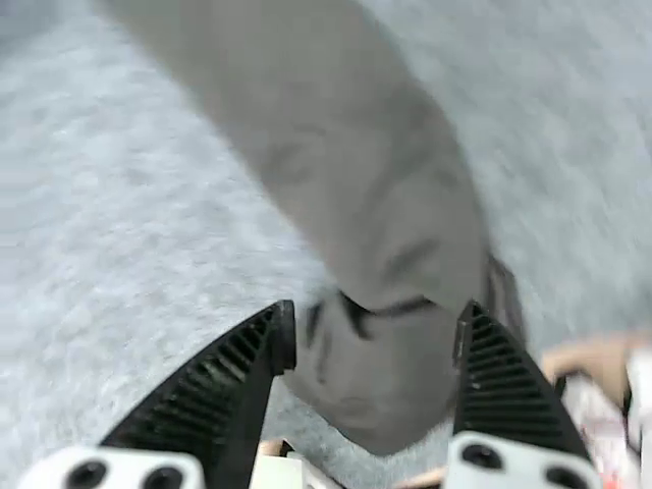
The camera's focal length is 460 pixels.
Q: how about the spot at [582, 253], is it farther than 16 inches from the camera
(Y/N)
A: N
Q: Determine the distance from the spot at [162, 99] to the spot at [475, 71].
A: 6.9 inches
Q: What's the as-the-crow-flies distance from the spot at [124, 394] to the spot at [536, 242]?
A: 10.2 inches
